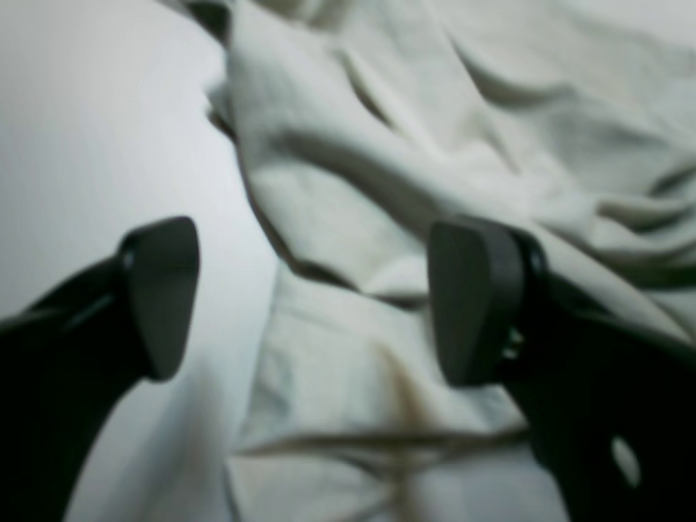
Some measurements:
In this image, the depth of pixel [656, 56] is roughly 263 millimeters.
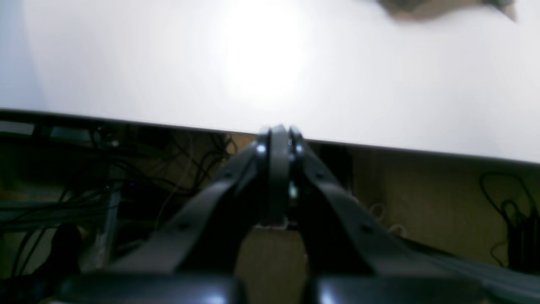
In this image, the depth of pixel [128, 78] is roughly 192 millimeters.
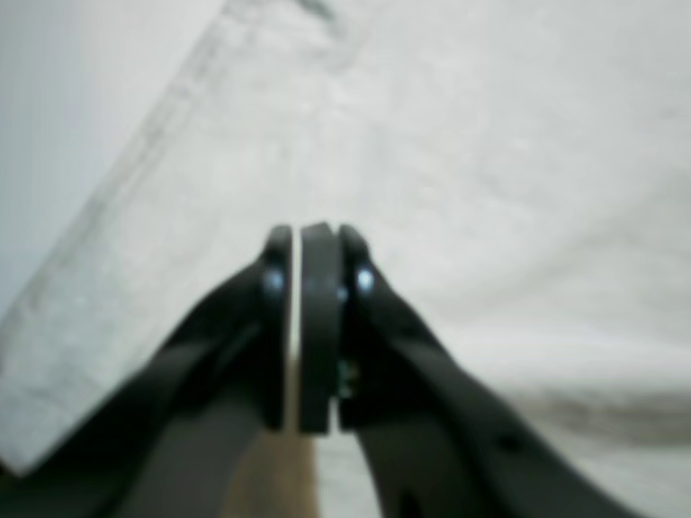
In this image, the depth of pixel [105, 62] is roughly 198 millimeters.
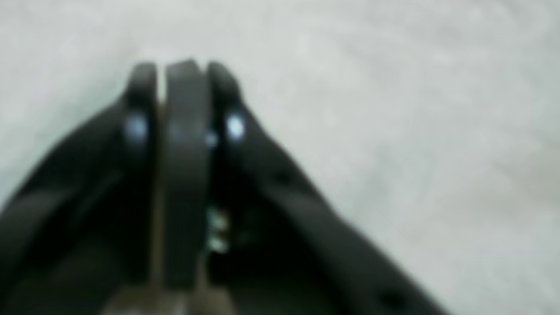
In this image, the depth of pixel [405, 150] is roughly 113 millimeters.
